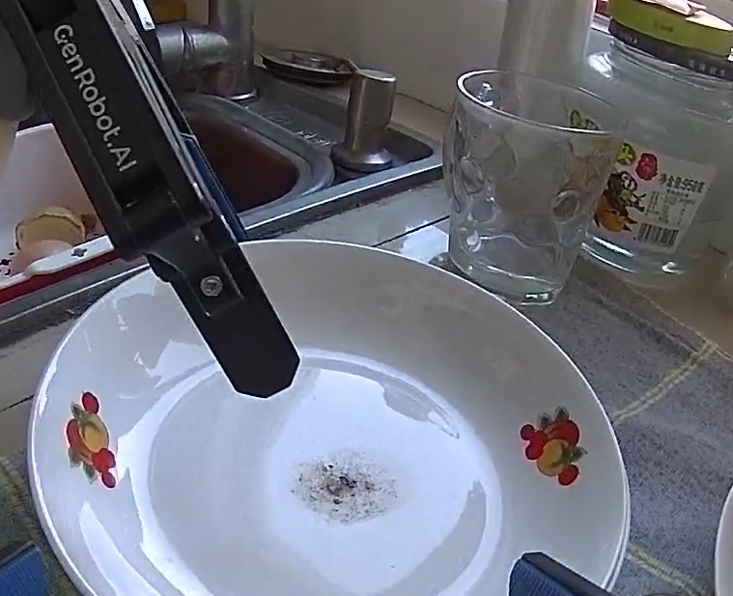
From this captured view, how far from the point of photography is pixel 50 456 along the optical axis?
0.173m

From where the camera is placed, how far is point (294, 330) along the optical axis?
275 millimetres

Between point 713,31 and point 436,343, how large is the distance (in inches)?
9.07

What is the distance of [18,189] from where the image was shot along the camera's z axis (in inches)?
18.98

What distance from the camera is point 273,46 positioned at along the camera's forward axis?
0.683 metres

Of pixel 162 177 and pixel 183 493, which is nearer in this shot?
pixel 162 177

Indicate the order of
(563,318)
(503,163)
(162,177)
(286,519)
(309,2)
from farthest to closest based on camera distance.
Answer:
(309,2), (563,318), (503,163), (286,519), (162,177)

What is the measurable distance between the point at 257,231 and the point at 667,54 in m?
0.237

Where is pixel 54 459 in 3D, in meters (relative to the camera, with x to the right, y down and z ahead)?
(-0.083, 0.042, 0.175)

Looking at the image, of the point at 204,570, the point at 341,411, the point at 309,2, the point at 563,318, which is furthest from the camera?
the point at 309,2

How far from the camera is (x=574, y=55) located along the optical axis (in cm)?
41.5

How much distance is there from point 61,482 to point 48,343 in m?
0.139

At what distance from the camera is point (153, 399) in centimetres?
23.4

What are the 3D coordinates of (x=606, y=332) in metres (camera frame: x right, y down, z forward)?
(0.120, 0.015, 0.343)

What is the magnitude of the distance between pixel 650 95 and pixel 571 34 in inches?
3.35

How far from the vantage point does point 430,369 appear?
0.270 meters

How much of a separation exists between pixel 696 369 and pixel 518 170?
0.132m

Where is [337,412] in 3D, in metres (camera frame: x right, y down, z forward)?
(-0.010, 0.041, 0.256)

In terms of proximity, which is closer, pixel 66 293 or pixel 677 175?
pixel 66 293

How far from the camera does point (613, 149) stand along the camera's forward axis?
304 mm

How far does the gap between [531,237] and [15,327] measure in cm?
23.6

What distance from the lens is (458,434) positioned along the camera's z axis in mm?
254

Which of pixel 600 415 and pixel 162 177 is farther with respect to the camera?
pixel 600 415
